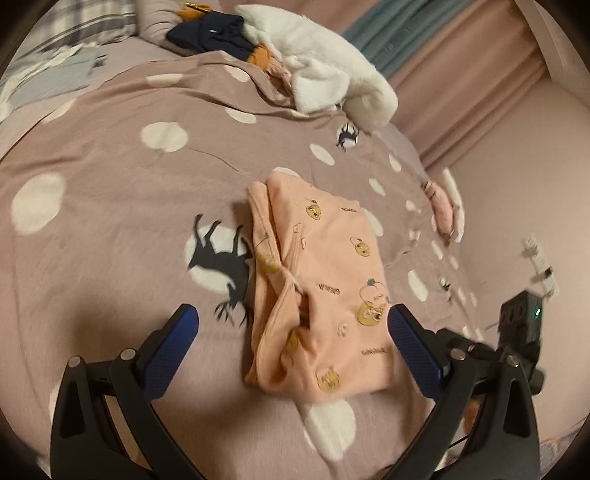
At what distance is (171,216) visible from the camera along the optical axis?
184 millimetres

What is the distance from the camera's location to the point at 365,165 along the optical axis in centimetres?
62.1

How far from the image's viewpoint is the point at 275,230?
20.6 cm

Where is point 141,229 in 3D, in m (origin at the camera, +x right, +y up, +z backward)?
(-0.129, 0.010, -0.157)

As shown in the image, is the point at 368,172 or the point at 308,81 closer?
the point at 308,81

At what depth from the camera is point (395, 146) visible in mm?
978

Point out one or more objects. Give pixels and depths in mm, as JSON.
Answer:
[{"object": "mauve polka-dot bedspread", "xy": [110, 229], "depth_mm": 138}]

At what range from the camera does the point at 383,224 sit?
470mm

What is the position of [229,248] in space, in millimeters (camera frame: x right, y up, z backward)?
(-61, -7, -206)

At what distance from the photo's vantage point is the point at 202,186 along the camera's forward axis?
0.225 meters

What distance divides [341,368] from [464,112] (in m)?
1.849

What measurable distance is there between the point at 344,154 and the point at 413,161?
0.775 meters

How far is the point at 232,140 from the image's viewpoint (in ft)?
1.012

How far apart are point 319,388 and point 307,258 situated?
0.372ft

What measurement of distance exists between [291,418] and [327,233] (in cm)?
17.9

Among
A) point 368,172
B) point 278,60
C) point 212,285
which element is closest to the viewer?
point 212,285

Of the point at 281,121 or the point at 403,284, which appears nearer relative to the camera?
the point at 403,284

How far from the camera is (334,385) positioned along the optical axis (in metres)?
0.157
